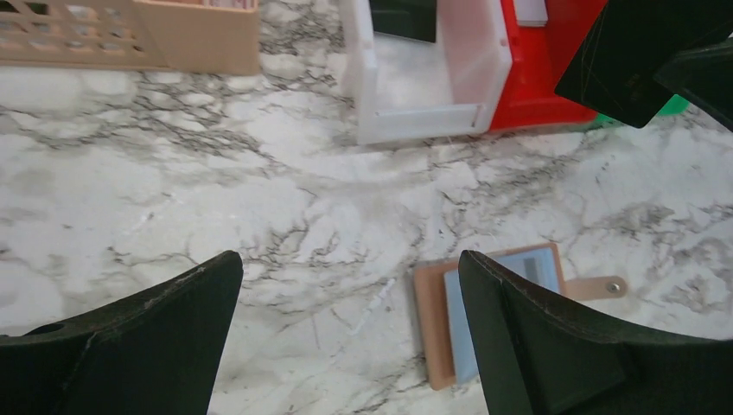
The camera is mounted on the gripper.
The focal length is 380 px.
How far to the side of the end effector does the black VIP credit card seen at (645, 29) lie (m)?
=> right by 0.141m
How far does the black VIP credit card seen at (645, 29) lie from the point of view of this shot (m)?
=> approximately 0.180m
